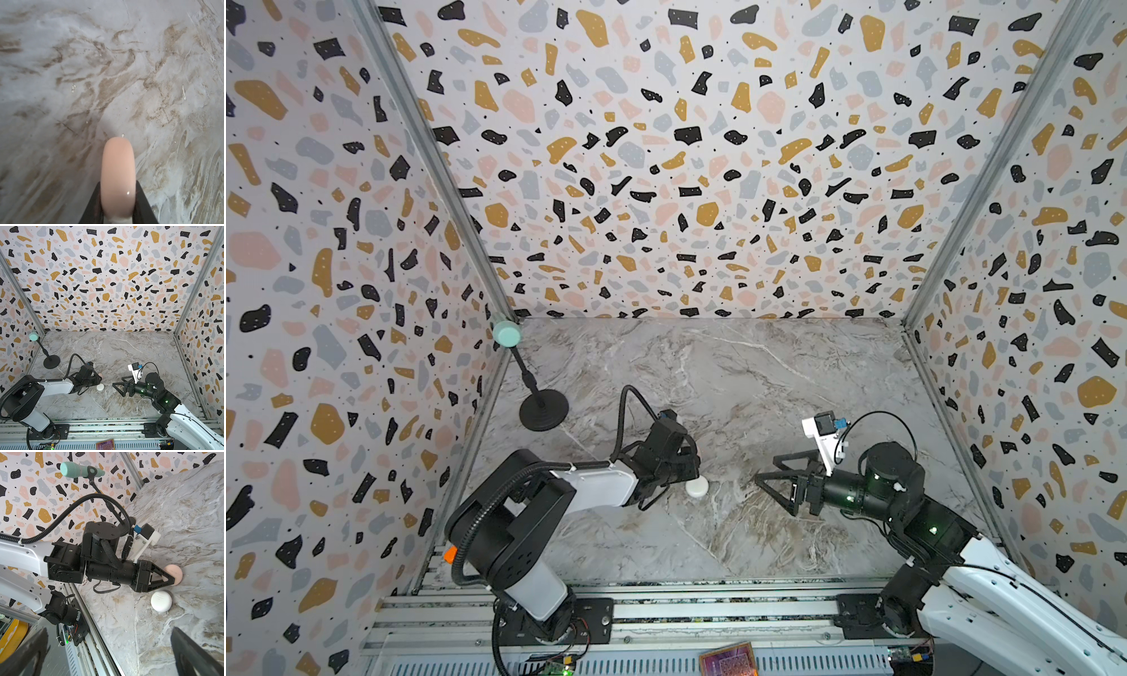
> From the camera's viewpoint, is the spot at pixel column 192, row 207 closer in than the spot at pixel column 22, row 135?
No.
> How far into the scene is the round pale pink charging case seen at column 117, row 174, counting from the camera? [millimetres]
About 67 millimeters.
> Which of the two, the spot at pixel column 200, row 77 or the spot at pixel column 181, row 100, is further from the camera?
The spot at pixel column 200, row 77.
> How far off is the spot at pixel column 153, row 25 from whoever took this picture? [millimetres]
About 156 millimeters.
